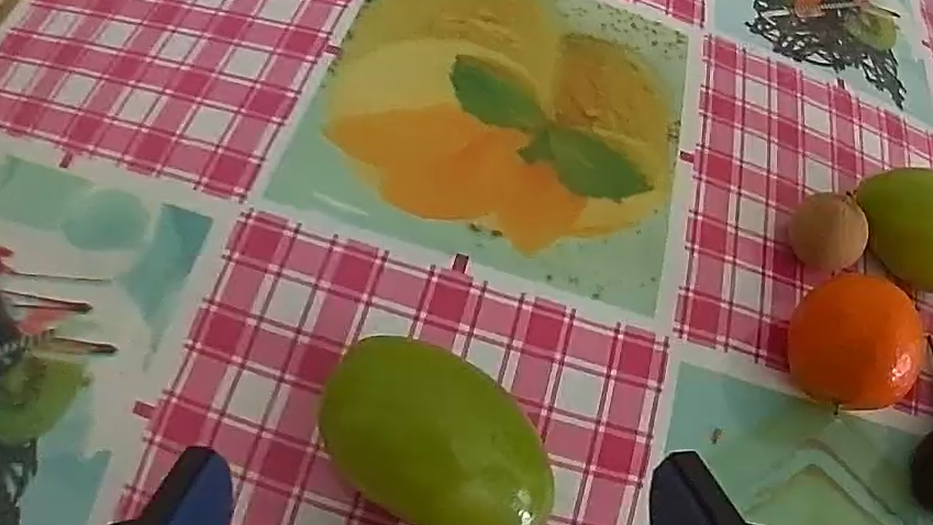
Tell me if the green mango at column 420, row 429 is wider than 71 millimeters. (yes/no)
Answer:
No
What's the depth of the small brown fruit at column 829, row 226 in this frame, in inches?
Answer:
6.8 inches
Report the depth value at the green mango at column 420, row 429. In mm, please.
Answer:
130 millimeters
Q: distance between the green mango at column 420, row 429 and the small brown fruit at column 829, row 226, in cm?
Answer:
13.3 centimeters
